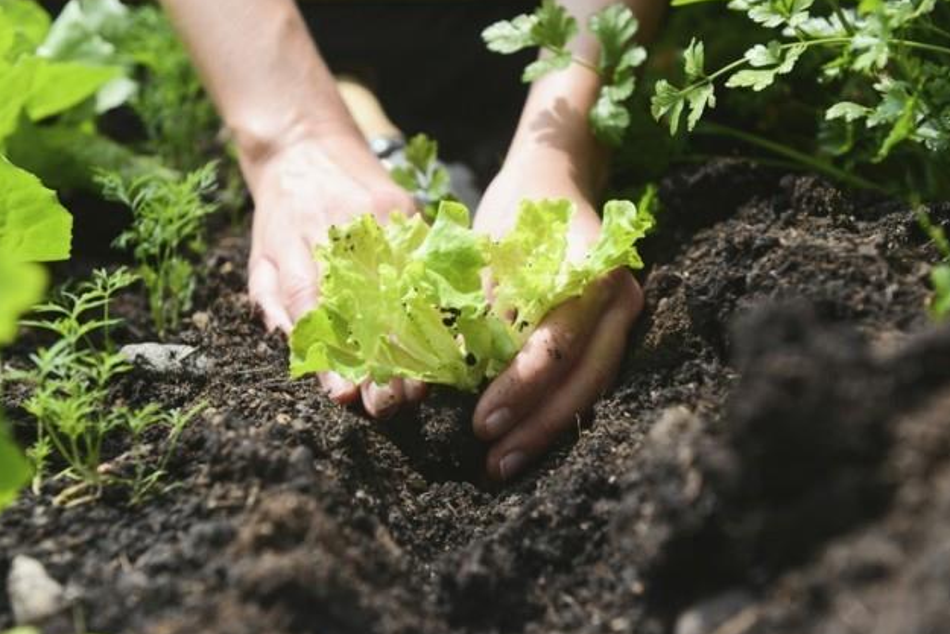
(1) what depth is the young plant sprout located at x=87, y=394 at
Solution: I'd say 94.0 cm.
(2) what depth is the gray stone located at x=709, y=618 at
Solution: I'd say 76.5 cm.
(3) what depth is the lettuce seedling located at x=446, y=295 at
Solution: I'd say 92.1 cm.
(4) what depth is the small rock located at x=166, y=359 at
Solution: I'd say 101.7 cm.
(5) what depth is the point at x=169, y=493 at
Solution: I'd say 88.6 cm.
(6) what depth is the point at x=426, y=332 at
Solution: I'd say 94.2 cm.
